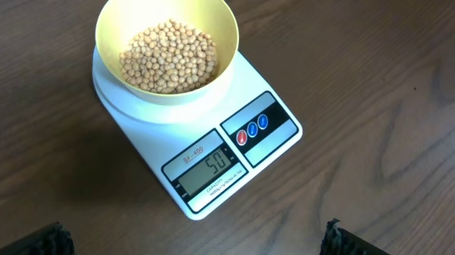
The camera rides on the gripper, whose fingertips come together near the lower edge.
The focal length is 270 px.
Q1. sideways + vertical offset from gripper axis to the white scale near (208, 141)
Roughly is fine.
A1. Go 1 centimeter right and 4 centimeters down.

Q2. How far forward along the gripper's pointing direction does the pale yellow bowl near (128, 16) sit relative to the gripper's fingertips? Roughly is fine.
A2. The pale yellow bowl near (128, 16): 20 centimeters.

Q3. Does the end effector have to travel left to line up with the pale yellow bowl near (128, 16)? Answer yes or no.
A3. Yes.

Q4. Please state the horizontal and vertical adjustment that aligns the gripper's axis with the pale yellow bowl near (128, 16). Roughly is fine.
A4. Shift 7 centimeters left and 7 centimeters up.

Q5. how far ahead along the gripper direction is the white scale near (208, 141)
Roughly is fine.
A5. About 17 centimeters.

